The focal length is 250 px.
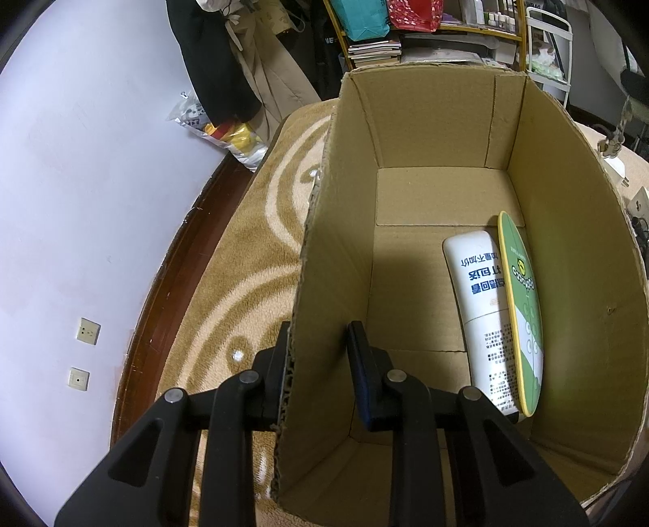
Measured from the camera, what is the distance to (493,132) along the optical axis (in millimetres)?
153

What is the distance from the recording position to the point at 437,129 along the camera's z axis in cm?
17.0

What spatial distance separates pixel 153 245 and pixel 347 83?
3.169ft

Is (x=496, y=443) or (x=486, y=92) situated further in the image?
(x=486, y=92)

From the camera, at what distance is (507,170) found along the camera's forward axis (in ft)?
0.593

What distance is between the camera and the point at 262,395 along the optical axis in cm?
7.3

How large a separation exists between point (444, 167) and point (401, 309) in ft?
0.469

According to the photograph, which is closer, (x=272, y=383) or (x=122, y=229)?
(x=272, y=383)

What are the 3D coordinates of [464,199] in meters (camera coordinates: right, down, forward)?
(0.124, -0.056, 0.186)

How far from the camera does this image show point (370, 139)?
191mm

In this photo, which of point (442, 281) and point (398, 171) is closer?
point (442, 281)

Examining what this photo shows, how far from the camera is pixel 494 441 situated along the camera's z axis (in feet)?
0.149

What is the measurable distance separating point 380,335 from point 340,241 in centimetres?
8.4

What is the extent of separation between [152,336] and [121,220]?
49.4 cm

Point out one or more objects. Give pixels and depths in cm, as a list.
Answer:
- white bottle (482, 307): 13.5 cm
- cardboard box (425, 194): 20.0 cm
- green-and-yellow flat card (523, 320): 11.0 cm

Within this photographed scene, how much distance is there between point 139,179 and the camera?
2.291 feet

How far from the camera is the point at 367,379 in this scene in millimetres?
77

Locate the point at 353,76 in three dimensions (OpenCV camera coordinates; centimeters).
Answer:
(2.3, -13.4, 14.2)
